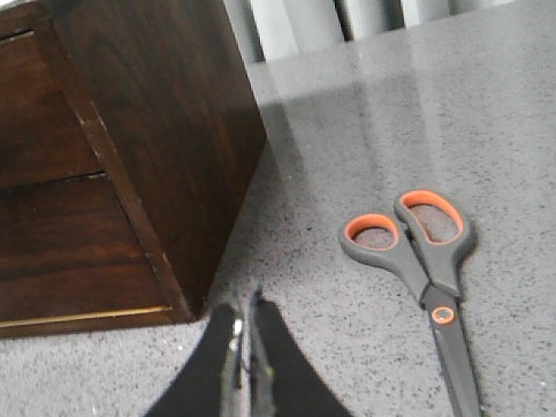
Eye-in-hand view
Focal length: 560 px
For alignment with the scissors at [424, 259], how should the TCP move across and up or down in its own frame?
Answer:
4.2 inches to the right; 3.2 inches down.
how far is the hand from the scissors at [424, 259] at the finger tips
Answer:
Roughly 9.2 inches.
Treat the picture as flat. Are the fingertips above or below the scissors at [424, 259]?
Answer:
Below.
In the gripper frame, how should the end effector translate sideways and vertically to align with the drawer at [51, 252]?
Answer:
4.6 inches to the left; 3.4 inches down.
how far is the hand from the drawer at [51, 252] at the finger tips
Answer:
Roughly 10.2 inches.
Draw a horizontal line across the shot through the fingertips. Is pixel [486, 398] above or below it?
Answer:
Below.
